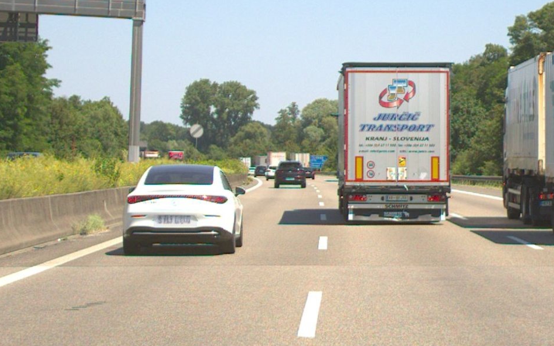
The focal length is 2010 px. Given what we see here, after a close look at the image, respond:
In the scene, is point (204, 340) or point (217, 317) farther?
point (217, 317)

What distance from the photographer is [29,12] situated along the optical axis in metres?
76.6

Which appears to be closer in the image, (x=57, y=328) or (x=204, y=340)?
(x=204, y=340)

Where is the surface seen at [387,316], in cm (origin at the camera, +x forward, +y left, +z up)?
(1880, -104, -134)

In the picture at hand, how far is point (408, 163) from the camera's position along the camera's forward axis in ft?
153

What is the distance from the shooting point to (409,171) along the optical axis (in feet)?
153

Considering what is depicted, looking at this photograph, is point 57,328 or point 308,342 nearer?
point 308,342

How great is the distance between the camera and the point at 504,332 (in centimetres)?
1741

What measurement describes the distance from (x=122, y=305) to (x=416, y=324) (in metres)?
3.61

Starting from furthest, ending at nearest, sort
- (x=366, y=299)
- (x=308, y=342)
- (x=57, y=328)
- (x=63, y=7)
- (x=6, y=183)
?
(x=63, y=7) > (x=6, y=183) > (x=366, y=299) > (x=57, y=328) > (x=308, y=342)

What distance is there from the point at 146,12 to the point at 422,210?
29829mm

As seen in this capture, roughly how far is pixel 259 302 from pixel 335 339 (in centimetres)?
404

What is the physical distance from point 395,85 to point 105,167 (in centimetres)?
861

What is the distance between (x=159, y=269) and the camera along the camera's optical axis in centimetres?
2671

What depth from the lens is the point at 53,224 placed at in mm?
37642

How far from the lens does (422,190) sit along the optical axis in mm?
47105

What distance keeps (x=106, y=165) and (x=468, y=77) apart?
32.9 ft

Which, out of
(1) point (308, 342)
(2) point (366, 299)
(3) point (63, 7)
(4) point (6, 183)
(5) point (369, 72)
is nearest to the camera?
(1) point (308, 342)

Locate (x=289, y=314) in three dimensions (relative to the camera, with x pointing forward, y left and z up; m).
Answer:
(19.30, -0.12, -1.35)

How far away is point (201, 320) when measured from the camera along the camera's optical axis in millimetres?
18478

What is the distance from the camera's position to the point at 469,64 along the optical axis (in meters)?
46.5

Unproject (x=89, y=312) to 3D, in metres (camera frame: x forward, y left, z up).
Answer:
(19.37, 1.80, -1.34)

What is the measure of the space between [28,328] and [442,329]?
3.61m
